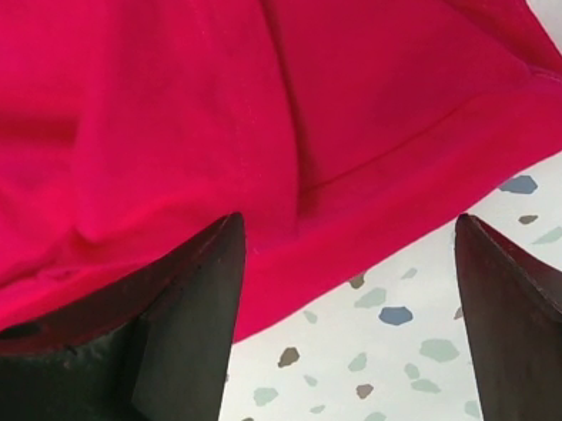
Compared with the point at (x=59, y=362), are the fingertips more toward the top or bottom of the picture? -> The fingertips are nearer the top of the picture than the point at (x=59, y=362).
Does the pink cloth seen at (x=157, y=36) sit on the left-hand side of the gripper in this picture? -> yes
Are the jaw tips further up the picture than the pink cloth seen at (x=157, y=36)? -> No.
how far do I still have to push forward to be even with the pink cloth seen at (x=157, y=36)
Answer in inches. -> 3.1 in ahead.
